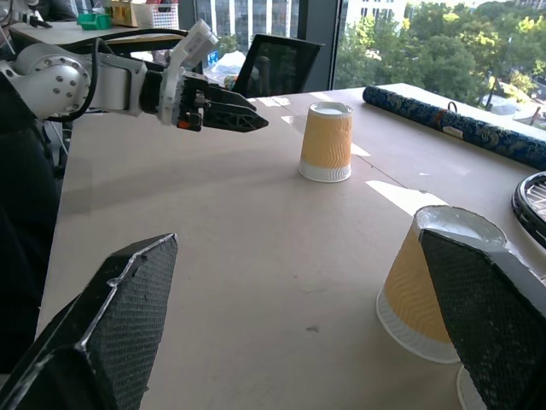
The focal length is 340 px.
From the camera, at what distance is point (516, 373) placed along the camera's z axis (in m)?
0.063

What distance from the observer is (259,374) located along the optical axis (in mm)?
216

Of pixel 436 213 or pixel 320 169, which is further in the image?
pixel 320 169

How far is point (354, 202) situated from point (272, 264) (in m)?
0.143

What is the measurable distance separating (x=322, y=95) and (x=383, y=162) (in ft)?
1.115

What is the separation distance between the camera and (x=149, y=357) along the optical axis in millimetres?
79

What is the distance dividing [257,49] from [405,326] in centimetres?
124.2

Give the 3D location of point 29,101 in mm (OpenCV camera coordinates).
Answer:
(-229, -99, 323)

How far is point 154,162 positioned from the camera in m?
0.456

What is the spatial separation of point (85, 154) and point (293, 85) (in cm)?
84.8

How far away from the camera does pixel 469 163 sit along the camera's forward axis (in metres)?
0.481

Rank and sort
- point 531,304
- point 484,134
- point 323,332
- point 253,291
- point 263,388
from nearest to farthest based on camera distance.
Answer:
point 531,304 → point 263,388 → point 323,332 → point 253,291 → point 484,134

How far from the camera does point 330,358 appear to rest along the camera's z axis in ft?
0.740

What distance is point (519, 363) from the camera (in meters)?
0.062

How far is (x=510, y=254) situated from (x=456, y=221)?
15.9 cm

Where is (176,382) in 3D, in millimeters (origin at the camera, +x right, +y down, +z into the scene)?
(-57, 112, 211)

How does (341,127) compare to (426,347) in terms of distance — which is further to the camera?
(341,127)

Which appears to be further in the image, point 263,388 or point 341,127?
point 341,127

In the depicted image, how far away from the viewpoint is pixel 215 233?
13.33 inches

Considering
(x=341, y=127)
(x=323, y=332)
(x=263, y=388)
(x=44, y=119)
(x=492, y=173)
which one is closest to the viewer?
(x=263, y=388)

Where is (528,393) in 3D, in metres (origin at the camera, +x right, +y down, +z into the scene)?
(0.050, 0.036, 0.064)

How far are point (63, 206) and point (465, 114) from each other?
70.1cm

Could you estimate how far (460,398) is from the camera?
0.663 ft
